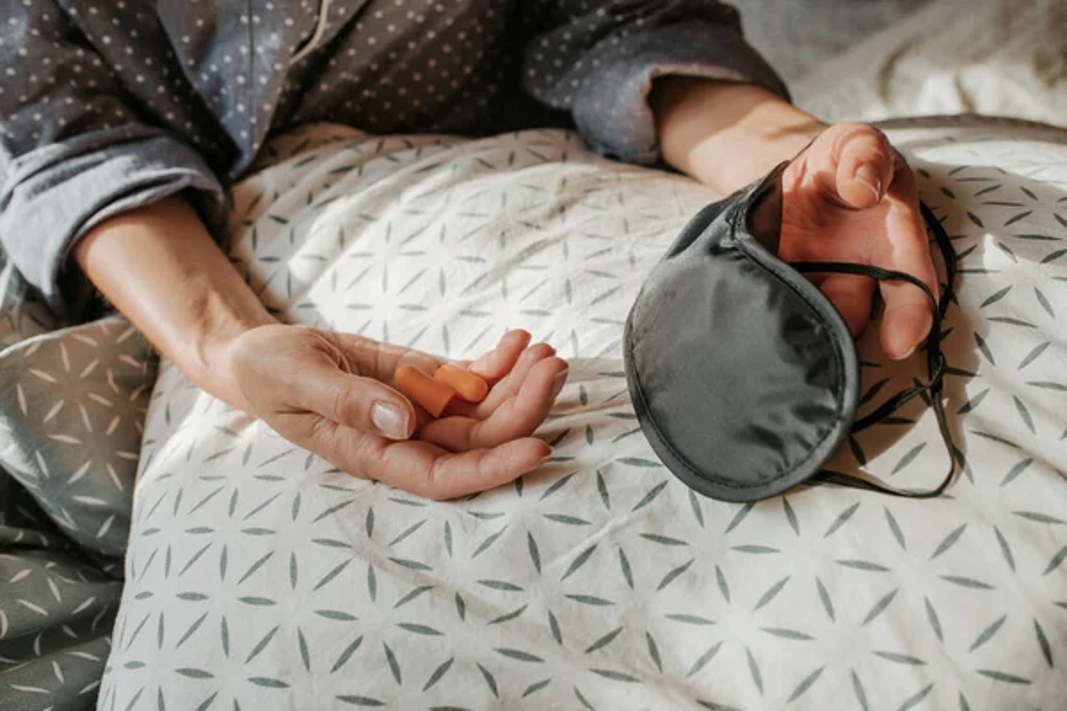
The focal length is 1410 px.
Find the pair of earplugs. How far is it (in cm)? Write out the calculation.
Pixel: (440, 386)
Edges: (397, 384), (488, 390)
Apparent span = sqrt((488 - 397)^2 + (390 - 384)^2) = 91 px
Physical span: about 4.3 cm
Depth = focal length * physical span / apparent span = 1410 * 4.3 / 91 = 66.6 cm
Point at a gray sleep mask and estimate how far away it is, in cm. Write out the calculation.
Pixel: (756, 356)
Edges: (685, 228), (824, 480)
Apparent span = sqrt((824 - 685)^2 + (480 - 228)^2) = 288 px
Physical span: about 12.2 cm
Depth = focal length * physical span / apparent span = 1410 * 12.2 / 288 = 59.7 cm
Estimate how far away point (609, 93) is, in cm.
87.0
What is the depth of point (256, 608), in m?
0.615
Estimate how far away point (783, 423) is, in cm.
58.6
